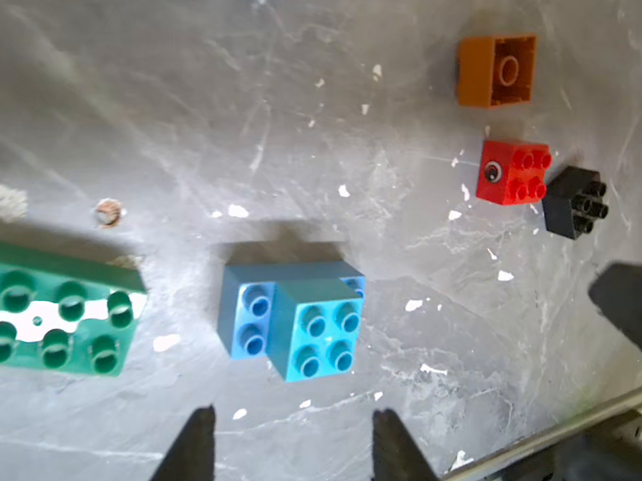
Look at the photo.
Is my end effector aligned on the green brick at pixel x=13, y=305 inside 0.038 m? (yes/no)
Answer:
No.
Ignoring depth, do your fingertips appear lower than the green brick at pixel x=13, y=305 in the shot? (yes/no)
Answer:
Yes.
